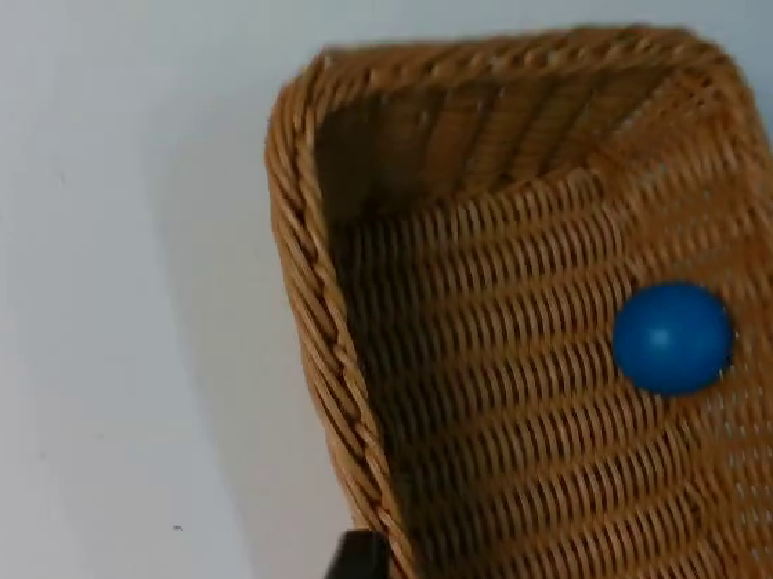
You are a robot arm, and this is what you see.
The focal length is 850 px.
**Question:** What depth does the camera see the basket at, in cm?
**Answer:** about 34.3cm

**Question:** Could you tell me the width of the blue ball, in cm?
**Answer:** about 4.4cm

